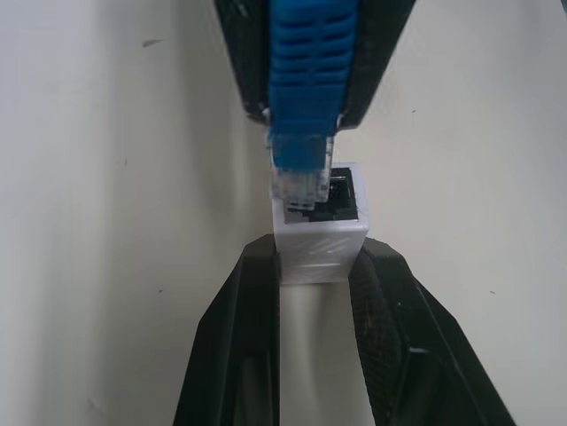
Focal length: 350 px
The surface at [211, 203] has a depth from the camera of 109mm.
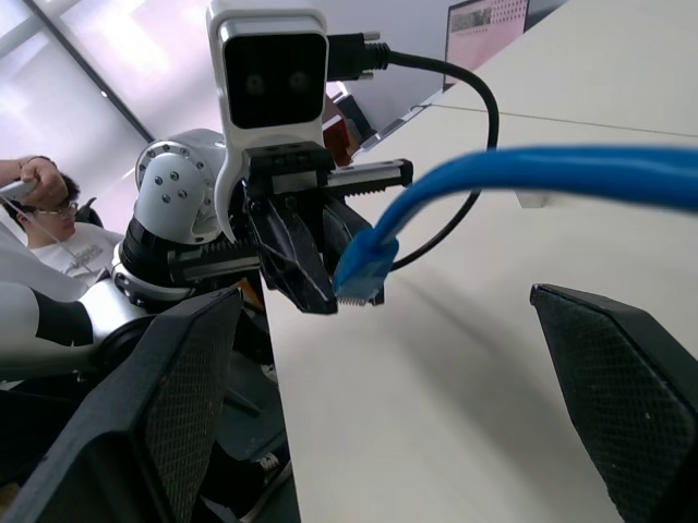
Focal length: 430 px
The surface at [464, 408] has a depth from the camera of 257mm.
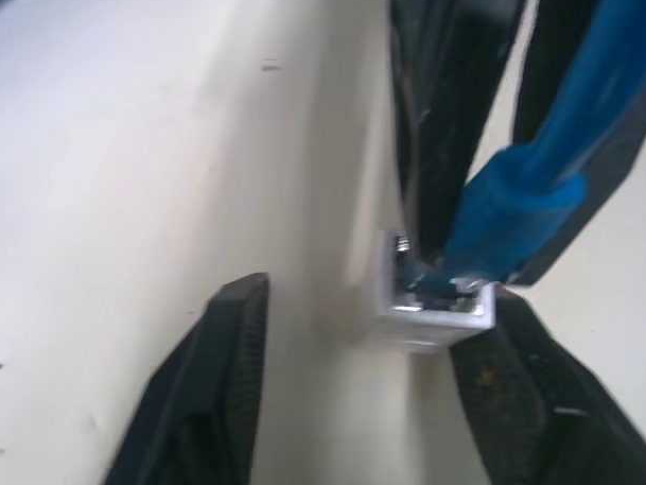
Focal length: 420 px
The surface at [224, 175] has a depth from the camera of 124mm.
